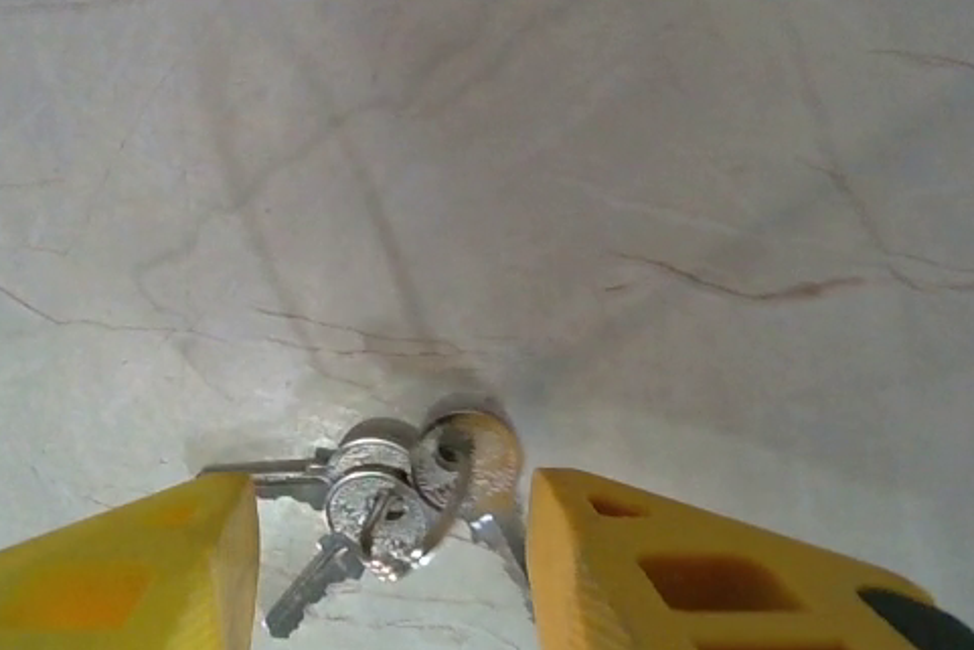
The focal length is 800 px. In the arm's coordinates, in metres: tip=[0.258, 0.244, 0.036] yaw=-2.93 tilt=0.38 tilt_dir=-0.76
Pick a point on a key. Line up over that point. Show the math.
Key: at (383, 480)
Spot straight below the gripper: (426, 427)
Error right in the picture ≈ -0.007 m
Error up in the picture ≈ -0.010 m
Picture right, in the arm's axes = (cos(yaw), sin(yaw)) = (cos(-2.93), sin(-2.93)) = (-0.978, -0.210)
Picture up, in the arm's axes = (-sin(yaw), cos(yaw)) = (0.210, -0.978)
Move = error right * picture right + error up * picture up = -0.007 * (-0.978, -0.210) + (-0.010) * (0.210, -0.978) = (0.005, 0.011) m
Target = tip + move = (0.258, 0.244) + (0.005, 0.011) = (0.263, 0.255) m
Length of the move = sqrt(0.005^2 + 0.011^2) = 0.012 m
Already lined up (within 0.02 m)? 0.012 < 0.02, so yes
